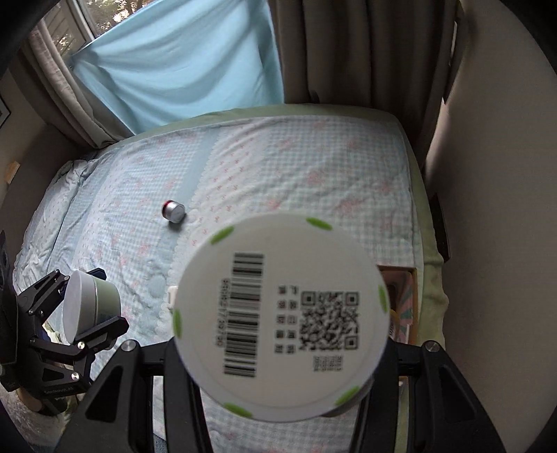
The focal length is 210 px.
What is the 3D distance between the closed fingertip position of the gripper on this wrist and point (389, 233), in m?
0.358

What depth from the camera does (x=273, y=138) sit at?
1.894ft

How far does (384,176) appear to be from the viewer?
0.458 m

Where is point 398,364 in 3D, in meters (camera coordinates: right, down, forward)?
(0.044, 0.047, 0.060)

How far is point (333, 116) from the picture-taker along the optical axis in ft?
1.860

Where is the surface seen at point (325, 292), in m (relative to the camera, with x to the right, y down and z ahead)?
(0.013, 0.016, 0.060)

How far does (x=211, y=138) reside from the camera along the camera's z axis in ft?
2.081

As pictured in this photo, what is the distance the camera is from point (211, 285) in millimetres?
62

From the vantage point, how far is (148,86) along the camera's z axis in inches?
30.10

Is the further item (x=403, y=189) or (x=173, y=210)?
(x=173, y=210)

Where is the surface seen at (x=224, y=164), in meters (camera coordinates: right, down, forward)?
(-0.156, -0.211, 0.572)

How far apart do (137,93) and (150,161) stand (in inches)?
24.29

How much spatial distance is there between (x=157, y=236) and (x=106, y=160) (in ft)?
2.463

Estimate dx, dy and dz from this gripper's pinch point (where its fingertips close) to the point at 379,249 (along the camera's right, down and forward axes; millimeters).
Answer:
(201, -14, 265)

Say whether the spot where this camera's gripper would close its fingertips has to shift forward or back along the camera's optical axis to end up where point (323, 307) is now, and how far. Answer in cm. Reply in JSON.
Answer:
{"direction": "back", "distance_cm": 7.1}

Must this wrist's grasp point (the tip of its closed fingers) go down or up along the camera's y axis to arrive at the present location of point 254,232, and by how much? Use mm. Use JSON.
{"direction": "up", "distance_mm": 38}

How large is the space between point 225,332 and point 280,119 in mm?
668

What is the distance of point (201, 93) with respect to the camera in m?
0.832

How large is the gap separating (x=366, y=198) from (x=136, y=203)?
69.1 centimetres

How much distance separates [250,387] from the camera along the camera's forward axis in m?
0.049

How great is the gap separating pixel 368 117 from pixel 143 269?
800 millimetres

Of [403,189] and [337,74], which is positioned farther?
[337,74]

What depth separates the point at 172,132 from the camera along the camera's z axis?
70.3 cm

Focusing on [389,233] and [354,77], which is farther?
[354,77]

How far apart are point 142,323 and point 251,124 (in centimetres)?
65.9

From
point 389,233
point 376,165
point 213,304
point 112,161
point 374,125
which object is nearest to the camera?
point 213,304

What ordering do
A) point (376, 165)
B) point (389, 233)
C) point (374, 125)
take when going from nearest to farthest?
point (389, 233)
point (376, 165)
point (374, 125)
